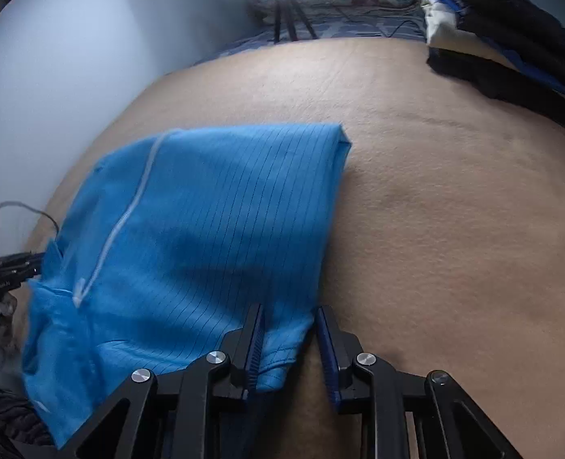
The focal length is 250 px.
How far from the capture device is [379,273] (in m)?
0.130

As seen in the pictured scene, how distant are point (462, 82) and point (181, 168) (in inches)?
13.81

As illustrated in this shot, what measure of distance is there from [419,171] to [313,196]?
96 millimetres

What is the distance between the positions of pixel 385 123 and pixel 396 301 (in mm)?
170

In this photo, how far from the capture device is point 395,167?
0.171 m

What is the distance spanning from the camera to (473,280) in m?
0.106

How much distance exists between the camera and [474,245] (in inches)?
4.60

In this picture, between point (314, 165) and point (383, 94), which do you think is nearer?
point (314, 165)

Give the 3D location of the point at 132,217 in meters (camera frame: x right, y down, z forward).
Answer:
(-0.107, -0.010, 0.155)

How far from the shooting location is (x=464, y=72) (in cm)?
21.4

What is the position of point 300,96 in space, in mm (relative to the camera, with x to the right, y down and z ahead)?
(21, -163, 273)

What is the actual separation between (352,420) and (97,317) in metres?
0.162

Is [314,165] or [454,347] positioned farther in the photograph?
[314,165]

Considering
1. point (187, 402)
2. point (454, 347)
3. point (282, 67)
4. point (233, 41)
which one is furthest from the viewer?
point (233, 41)

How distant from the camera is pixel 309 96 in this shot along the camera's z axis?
26.8 centimetres

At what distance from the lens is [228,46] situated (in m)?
0.759

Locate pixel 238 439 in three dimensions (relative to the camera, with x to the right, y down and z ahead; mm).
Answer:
(-21, 95, 82)

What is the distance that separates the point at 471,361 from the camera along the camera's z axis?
84 mm

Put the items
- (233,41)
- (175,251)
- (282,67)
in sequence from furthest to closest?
(233,41)
(282,67)
(175,251)

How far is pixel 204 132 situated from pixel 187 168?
3.6 cm

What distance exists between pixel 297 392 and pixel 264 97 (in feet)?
1.047

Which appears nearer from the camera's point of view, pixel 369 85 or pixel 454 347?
pixel 454 347

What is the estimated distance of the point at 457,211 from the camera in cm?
13.4
